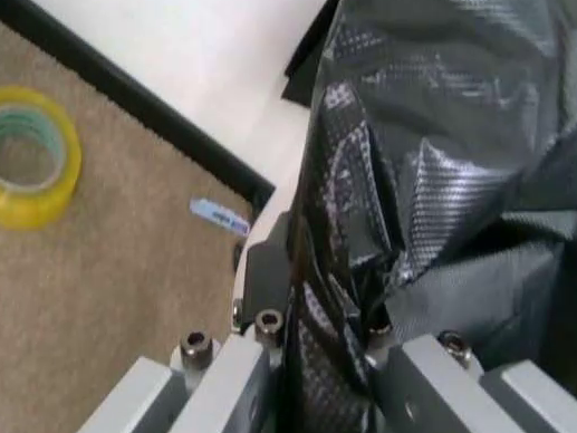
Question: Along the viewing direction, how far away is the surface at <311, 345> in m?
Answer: 0.088 meters

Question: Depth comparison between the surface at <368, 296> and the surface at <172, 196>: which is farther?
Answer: the surface at <172, 196>

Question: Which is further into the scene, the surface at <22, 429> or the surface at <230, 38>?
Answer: the surface at <230, 38>

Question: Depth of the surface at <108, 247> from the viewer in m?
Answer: 0.466 meters

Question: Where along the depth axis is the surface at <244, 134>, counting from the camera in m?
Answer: 0.556 meters

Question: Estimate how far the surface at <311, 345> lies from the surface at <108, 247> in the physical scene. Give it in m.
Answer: 0.450 meters

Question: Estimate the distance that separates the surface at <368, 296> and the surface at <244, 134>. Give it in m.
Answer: 0.486 meters

